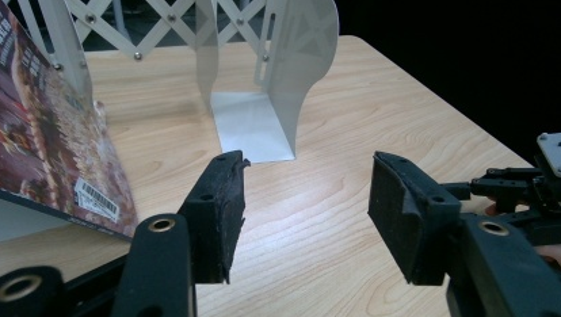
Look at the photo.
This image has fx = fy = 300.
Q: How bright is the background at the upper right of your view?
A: Very dark, almost black.
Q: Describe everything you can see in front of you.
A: Two black gripper jaws are held open over a light wood-grain tabletop. Behind them stands a pale metal bookend-like rack with a crisscross lattice, and a book or magazine with a barcode leans on the left. The background at the upper right is very dark.
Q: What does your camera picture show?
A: It shows an open black gripper above a wood-grain table, with a pale metal expanding rack and a glossy printed book or magazine nearby.
Q: If you measured straight from the surface at column 488, row 190 to the magazine at column 46, row 144 with a ruler, what would you get? [cm] Say it as you would aloud.
A: Forty-two centimetres
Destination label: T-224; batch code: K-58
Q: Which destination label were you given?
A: The destination label is T-224.
Q: What's nearer the camera in this picture, the surface at column 10, row 50 or the surface at column 141, row 155?
A: The surface at column 10, row 50
